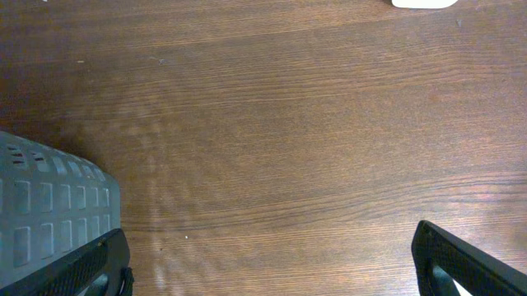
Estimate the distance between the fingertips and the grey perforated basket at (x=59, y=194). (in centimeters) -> Approximately 23.5 cm.
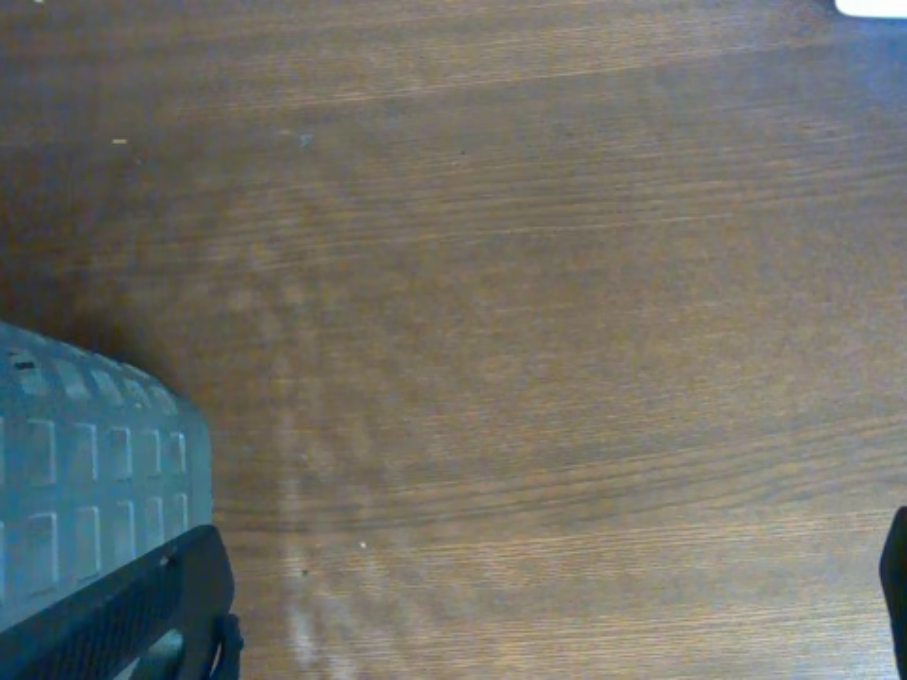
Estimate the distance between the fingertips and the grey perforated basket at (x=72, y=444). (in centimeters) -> Approximately 23.5 cm.
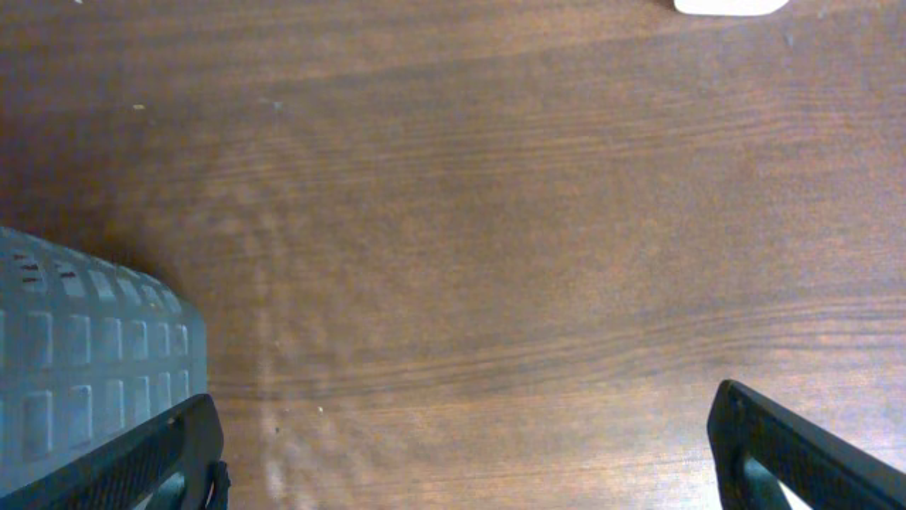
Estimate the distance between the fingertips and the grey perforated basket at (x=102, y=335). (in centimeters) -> Approximately 23.4 cm.
